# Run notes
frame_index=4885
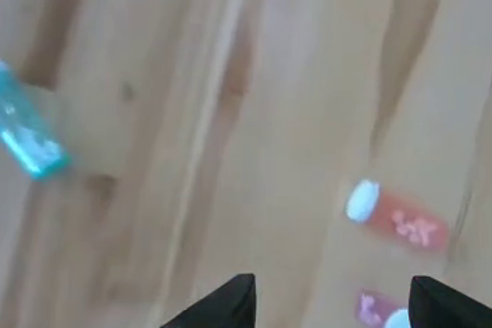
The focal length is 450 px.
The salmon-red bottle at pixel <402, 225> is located 8.4 inches from the end effector's fingertips.
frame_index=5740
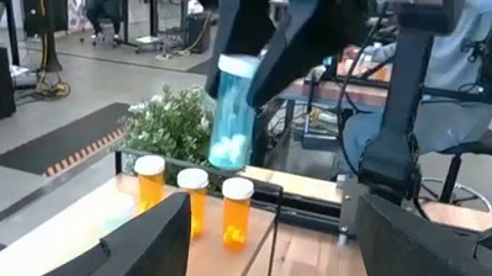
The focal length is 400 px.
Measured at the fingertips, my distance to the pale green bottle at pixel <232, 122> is 4.2 inches.
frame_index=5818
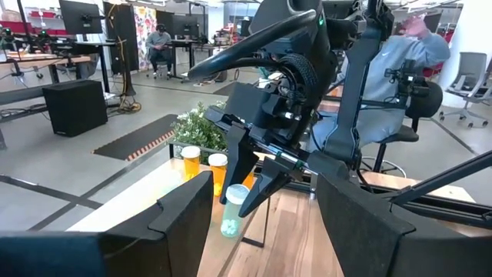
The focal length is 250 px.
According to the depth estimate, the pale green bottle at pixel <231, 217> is 11.1 inches from the camera.
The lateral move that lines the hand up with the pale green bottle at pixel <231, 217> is 1.1 inches left.
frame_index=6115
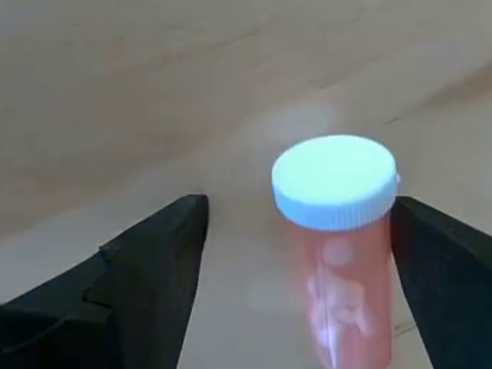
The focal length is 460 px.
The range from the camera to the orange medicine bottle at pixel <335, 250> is 4.4 inches.
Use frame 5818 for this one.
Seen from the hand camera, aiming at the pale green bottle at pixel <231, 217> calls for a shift down.
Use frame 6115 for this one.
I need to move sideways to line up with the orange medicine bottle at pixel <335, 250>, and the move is 0.3 inches right.
